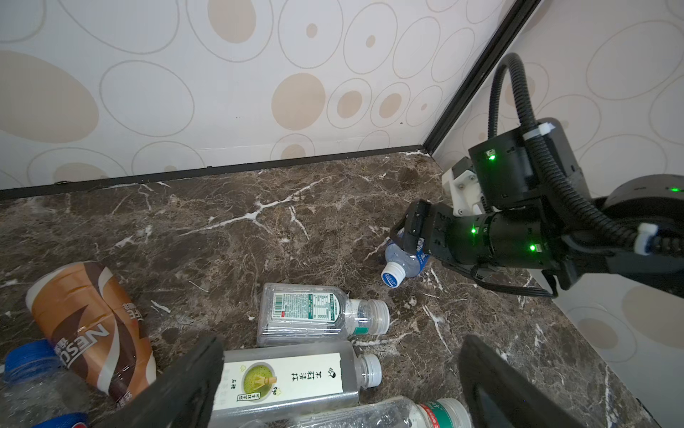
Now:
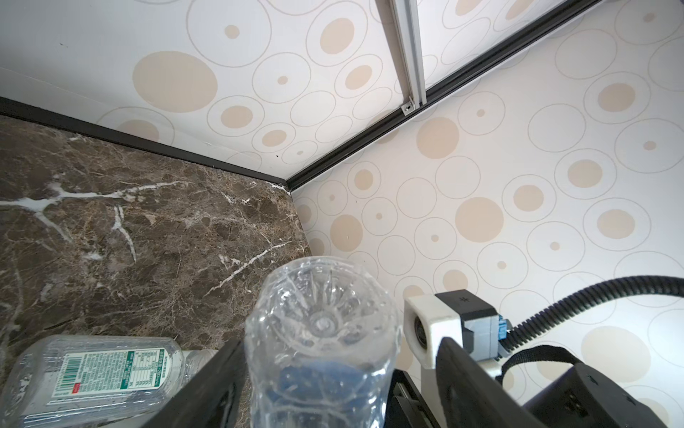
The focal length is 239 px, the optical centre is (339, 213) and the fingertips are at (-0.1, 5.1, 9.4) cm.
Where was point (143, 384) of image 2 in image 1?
[323, 317]
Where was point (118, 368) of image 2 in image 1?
[304, 304]
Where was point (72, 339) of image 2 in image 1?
[277, 285]
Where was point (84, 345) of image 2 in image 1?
[283, 288]
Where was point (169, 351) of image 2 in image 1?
[337, 296]
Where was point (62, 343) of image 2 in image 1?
[271, 287]
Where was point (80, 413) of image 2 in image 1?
[292, 333]
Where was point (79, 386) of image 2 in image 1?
[284, 313]
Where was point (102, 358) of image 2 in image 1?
[293, 297]
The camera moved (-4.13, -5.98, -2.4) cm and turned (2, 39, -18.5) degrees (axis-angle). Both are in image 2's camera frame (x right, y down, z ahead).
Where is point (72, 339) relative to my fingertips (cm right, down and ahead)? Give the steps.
In image 1: (277, 285)
Lens distortion: small
Corrected for the turn = (277, 285) rotated by (-2, -39, 18.5) degrees = (-32, 268)
Parallax in x = -32 - 72 = -104 px
Pixels from centre = -32 - 339 = -371 px
Depth = (focal length * move right - pixels from centre * move ahead) / parallax = (239 * (-4.13) - (-371) * (-2.4)) / (-104) = (-987.07 - 890.4) / (-104) = -1877.47 / (-104) = 18.1 cm
Right of the camera: about -20.3 cm
Down from the camera: about 8.9 cm
From the fingertips = (right, down, depth) - fingertips = (-20.3, 8.9, 18.1) - (-0.1, 5.1, 9.4) = (-20.2, 3.8, 8.7) cm
Would closing now pinch that exact spot? no
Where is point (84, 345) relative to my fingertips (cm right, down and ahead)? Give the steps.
In image 1: (283, 288)
Lens distortion: small
Corrected for the turn = (283, 288) rotated by (-2, -39, 18.5) degrees = (-17, 275)
Parallax in x = -17 - 84 = -101 px
Pixels from centre = -17 - 339 = -356 px
Depth = (focal length * move right - pixels from centre * move ahead) / parallax = (239 * (-4.13) - (-356) * (-2.4)) / (-101) = (-987.07 - 854.4) / (-101) = -1841.47 / (-101) = 18.2 cm
Right of the camera: about -19.5 cm
Down from the camera: about 9.3 cm
From the fingertips = (right, down, depth) - fingertips = (-19.5, 9.3, 18.2) - (-0.1, 5.1, 9.4) = (-19.4, 4.2, 8.8) cm
Would closing now pinch that exact spot? no
